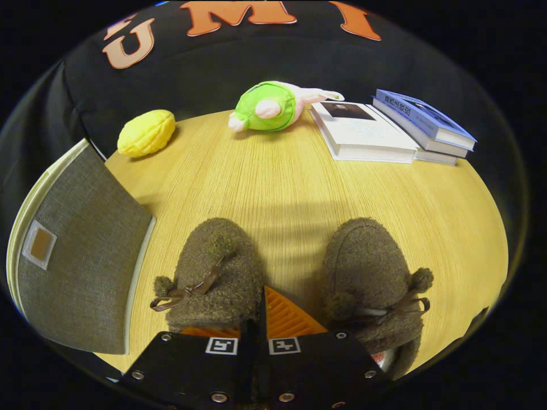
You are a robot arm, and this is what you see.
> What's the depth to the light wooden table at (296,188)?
About 0.263 m.
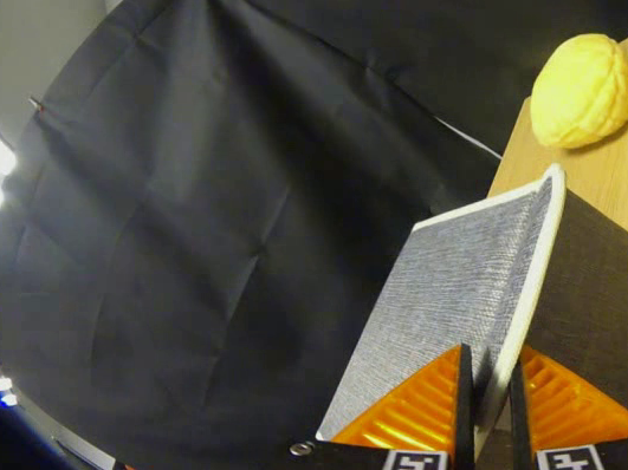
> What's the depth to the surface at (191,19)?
About 1.092 m.
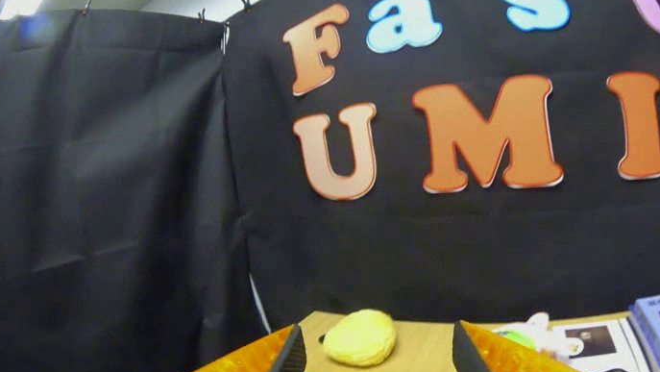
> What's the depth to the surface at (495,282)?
About 0.737 m.
